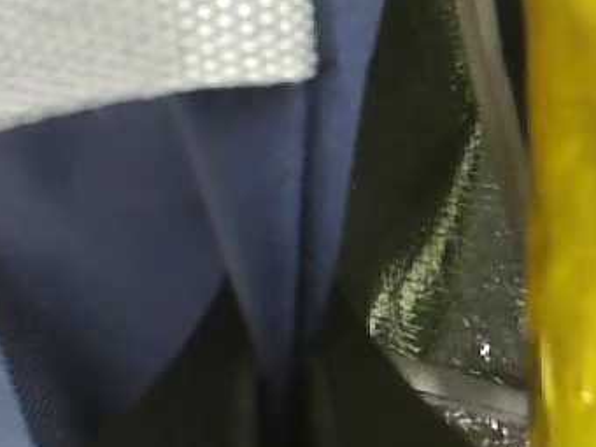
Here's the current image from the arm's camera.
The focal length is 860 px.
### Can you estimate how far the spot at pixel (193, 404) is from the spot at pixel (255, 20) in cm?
Somewhere around 4.0 centimetres.

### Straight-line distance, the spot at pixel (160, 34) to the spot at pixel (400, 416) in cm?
~4.7 centimetres

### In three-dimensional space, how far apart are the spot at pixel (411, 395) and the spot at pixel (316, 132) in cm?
Best guess: 3.0 centimetres.

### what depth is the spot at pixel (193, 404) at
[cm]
It's roughly 8.3 centimetres from the lens.

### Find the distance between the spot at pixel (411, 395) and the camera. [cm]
That's 8.8 centimetres.

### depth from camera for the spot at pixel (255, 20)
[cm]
Close to 9.2 centimetres.

